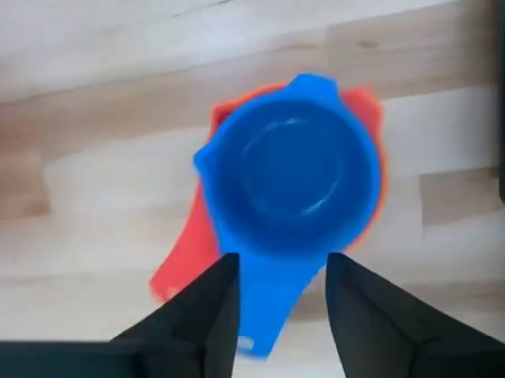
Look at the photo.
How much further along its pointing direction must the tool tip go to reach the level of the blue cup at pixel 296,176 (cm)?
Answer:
About 6.7 centimetres
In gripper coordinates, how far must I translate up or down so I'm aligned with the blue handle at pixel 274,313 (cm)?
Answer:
5.7 centimetres down
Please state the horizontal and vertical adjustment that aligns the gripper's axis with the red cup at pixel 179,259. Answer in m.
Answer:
0.048 metres to the left and 0.036 metres down
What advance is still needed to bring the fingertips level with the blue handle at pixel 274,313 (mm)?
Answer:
About 56 millimetres
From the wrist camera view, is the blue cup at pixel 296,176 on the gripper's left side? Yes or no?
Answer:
No
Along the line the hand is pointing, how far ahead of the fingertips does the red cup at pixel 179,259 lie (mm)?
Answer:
About 73 millimetres
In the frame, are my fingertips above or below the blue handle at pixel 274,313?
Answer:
Above
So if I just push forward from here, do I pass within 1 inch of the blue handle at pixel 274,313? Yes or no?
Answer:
No
